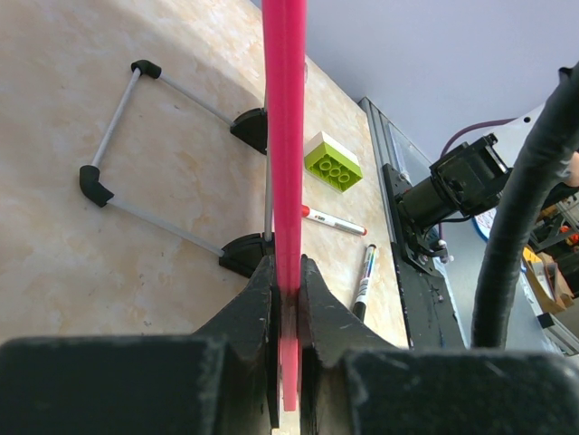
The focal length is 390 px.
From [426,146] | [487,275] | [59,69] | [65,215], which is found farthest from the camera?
[426,146]

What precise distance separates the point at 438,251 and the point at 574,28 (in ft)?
1.630

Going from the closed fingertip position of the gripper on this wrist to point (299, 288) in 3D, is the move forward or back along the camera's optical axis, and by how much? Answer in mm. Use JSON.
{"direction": "back", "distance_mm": 34}

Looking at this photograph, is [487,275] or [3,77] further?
[3,77]

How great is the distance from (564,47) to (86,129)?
2.700 feet

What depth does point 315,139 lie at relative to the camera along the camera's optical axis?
45.2cm

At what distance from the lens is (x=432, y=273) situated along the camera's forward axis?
0.529m

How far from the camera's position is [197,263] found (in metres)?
0.258

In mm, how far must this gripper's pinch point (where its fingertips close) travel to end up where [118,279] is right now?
113

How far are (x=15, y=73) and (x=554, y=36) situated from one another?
2.717ft

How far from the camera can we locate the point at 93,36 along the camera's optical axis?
304mm

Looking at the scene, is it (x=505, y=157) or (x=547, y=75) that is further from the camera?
(x=547, y=75)

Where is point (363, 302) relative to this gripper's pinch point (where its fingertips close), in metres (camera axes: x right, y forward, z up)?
(0.068, 0.210, -0.058)

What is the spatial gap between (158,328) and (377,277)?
10.63 inches

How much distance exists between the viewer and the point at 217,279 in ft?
0.861

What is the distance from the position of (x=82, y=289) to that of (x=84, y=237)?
0.030m

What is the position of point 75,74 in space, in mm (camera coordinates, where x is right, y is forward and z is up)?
(-149, 269, 99)

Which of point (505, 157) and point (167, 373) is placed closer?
point (167, 373)

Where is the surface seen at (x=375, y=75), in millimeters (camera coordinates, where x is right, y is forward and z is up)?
(167, 755, 274)

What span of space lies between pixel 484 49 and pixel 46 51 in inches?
28.38

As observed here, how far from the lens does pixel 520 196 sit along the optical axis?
0.079 meters

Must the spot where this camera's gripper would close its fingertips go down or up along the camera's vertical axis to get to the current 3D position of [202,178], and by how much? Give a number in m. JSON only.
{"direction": "up", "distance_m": 0.049}

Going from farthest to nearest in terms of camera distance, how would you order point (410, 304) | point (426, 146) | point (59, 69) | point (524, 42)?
1. point (426, 146)
2. point (524, 42)
3. point (410, 304)
4. point (59, 69)

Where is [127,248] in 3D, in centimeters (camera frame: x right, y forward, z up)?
(-9.4, 22.6, -1.8)

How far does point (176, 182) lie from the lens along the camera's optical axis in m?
0.283

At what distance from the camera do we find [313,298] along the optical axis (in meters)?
0.105

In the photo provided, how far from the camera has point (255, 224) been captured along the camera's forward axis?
0.325 metres
